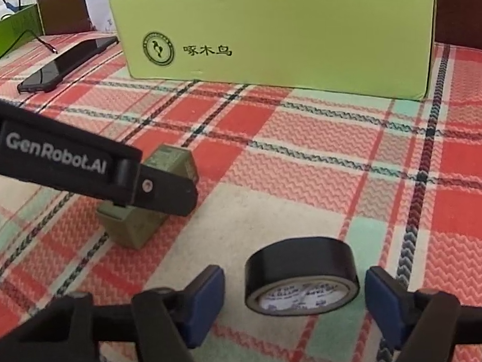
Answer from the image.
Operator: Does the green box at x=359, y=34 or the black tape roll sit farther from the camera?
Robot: the green box
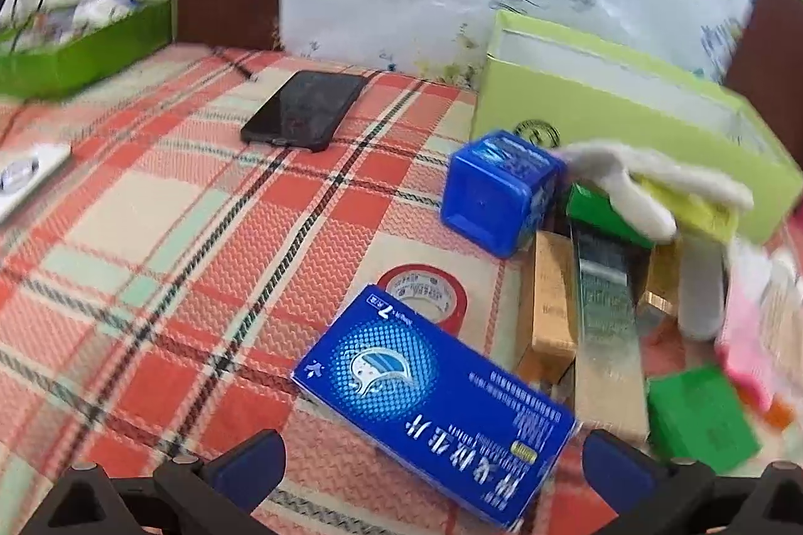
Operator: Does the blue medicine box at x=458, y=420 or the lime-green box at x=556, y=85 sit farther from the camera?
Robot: the lime-green box
